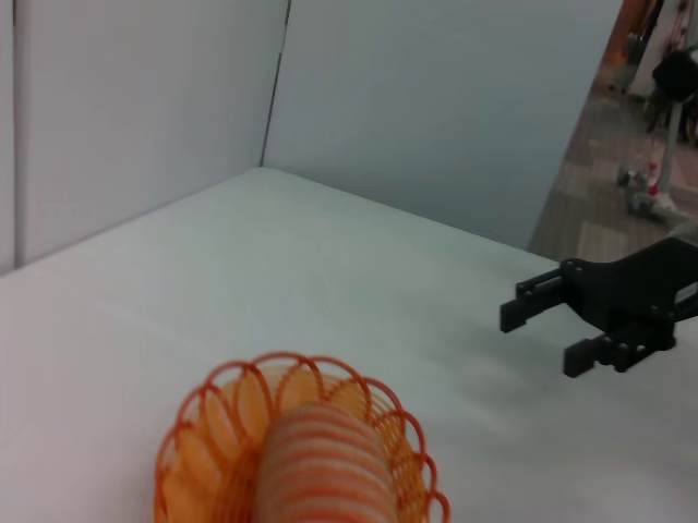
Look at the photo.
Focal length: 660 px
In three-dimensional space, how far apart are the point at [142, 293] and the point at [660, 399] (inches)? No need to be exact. 16 in
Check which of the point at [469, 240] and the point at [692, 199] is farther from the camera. the point at [692, 199]
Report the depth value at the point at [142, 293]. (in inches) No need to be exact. 20 in
